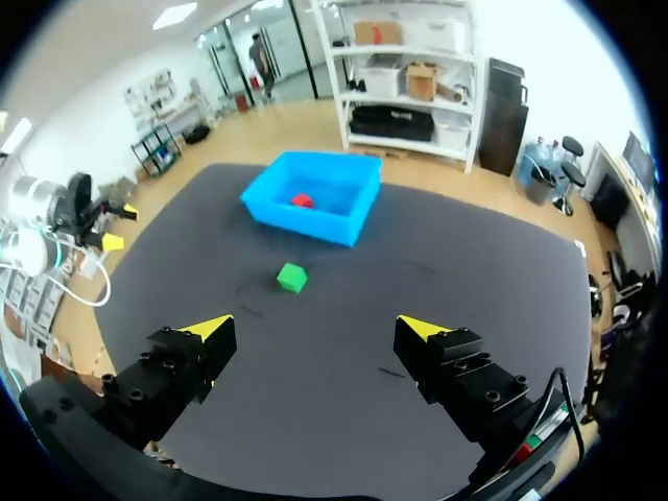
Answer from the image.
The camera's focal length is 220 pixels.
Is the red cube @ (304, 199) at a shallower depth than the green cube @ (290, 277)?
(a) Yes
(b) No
b
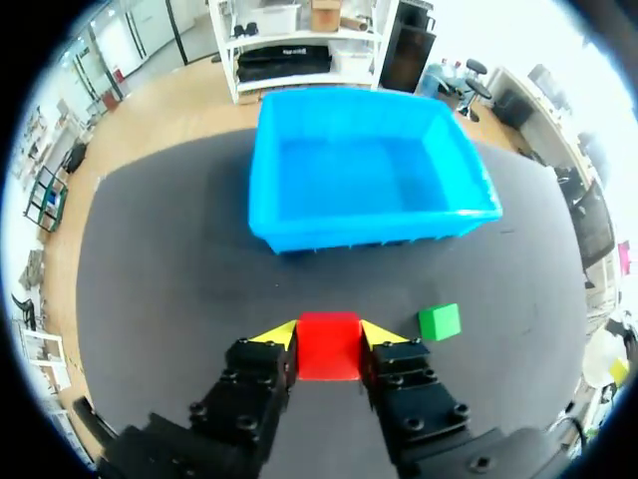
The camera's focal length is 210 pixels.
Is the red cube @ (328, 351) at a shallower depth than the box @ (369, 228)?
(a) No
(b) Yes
b
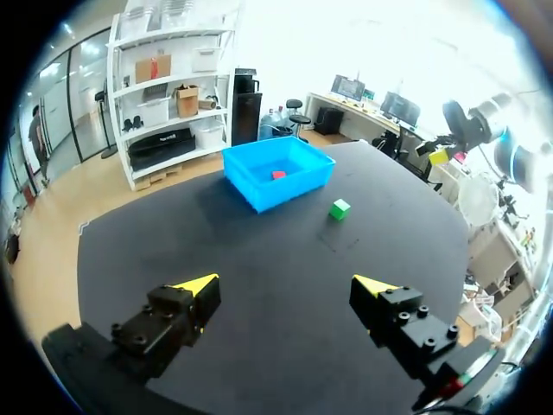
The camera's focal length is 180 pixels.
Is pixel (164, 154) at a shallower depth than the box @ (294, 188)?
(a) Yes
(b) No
b
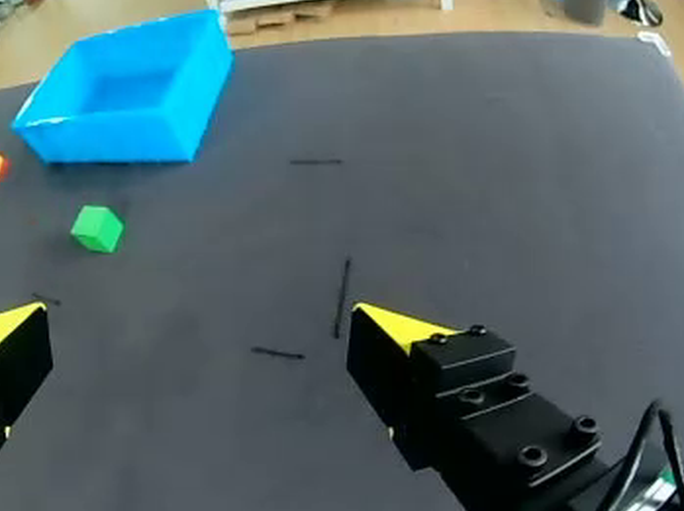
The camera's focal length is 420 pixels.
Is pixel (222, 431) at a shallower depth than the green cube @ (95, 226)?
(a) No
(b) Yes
b
